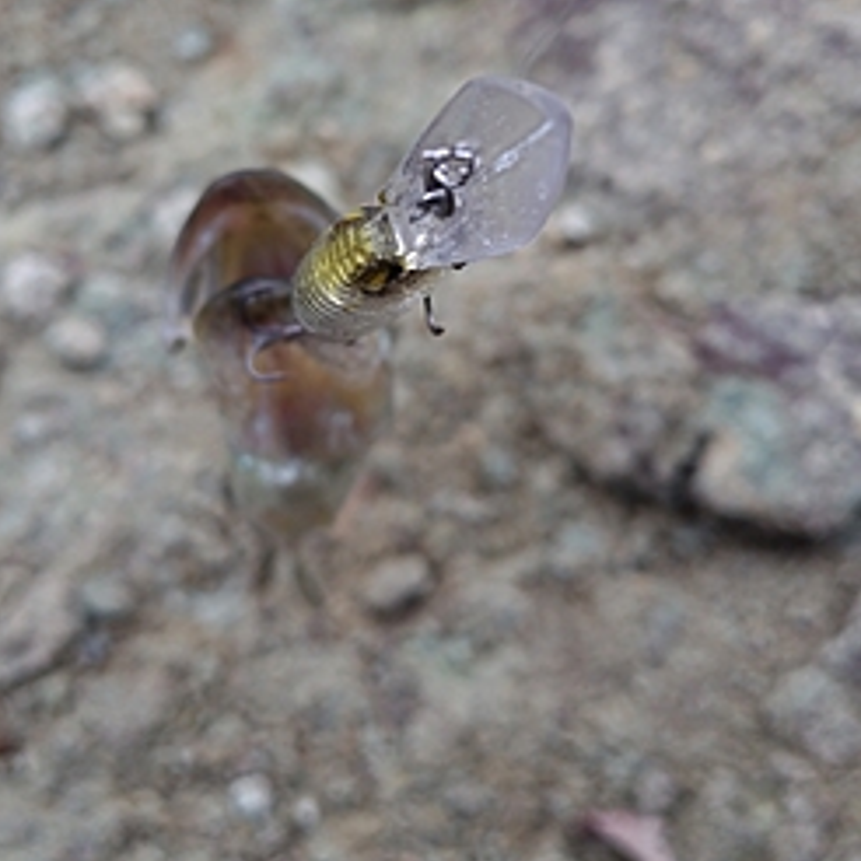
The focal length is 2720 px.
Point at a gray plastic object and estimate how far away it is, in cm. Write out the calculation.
Location: (481, 173)
Edge pixels: (404, 264), (551, 92)
Size in the image = √((551 - 404)² + (264 - 92)²) = 226 px
Physical size ≈ 1.6 cm
Depth = focal length · physical size / size in the image = 2720 · 1.6 / 226 = 19.3 cm
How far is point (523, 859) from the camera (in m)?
0.24
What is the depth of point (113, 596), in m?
0.26
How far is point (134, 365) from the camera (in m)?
0.27
